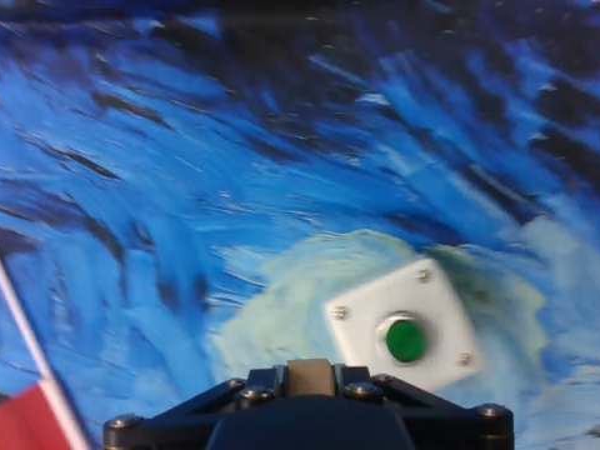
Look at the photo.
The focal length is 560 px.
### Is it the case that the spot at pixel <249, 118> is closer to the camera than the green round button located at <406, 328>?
Nope

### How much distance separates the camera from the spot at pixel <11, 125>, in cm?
I'd say 41.0 centimeters.

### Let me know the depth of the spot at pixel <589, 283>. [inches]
I'd say 14.5 inches.

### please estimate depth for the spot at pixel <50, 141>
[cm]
The spot at pixel <50, 141> sits about 40.7 centimeters away.

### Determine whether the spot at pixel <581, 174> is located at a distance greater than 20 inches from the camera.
Nope

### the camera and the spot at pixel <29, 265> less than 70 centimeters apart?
Yep

